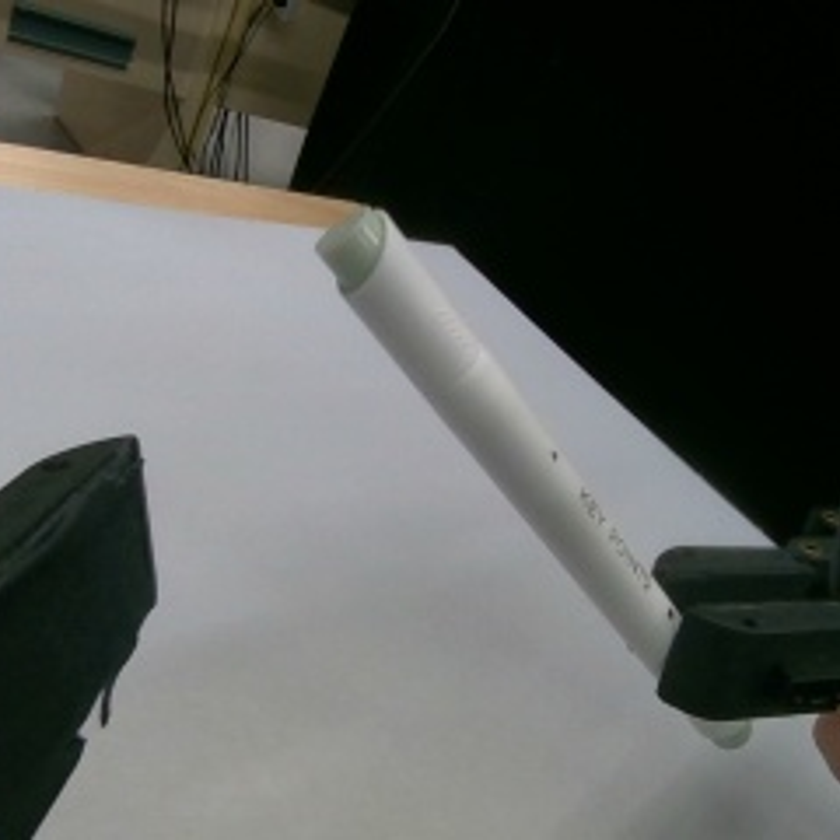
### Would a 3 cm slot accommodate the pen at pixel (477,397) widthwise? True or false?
True

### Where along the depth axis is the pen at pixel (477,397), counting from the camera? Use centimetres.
Around 12.1 cm

